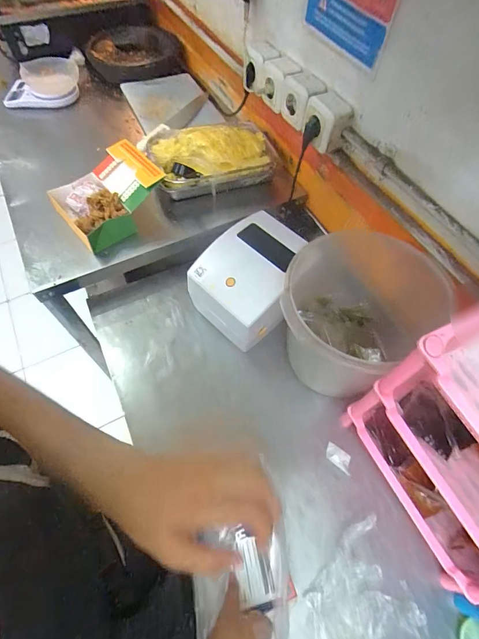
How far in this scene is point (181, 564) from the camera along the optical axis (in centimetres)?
26.4

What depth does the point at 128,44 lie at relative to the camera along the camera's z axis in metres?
1.032

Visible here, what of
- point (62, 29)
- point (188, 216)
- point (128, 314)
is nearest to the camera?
point (128, 314)

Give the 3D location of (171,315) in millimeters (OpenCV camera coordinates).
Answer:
(-150, -10, 731)

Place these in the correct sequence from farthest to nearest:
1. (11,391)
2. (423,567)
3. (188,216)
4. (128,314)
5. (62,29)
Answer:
(62,29) → (188,216) → (128,314) → (423,567) → (11,391)

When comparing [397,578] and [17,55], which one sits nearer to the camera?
[397,578]

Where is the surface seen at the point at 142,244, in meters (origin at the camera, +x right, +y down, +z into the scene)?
(-0.212, -0.164, 0.728)

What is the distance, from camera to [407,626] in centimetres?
48.6

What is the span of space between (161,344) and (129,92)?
0.830 metres

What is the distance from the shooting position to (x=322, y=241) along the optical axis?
56.3cm

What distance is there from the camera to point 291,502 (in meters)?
0.592

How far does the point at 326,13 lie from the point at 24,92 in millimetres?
878

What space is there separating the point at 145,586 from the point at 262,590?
18.5 centimetres

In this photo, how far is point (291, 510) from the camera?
1.922 feet

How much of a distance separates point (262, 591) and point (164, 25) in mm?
1404

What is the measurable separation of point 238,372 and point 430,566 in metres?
0.455

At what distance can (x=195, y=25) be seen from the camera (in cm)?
89.8

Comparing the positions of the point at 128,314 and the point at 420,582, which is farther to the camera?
the point at 128,314

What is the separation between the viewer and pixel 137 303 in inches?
29.43

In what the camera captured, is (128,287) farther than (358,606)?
Yes

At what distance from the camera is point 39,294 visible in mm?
656

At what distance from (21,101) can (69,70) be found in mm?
178

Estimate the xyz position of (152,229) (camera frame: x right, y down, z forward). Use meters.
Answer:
(-0.198, -0.205, 0.751)
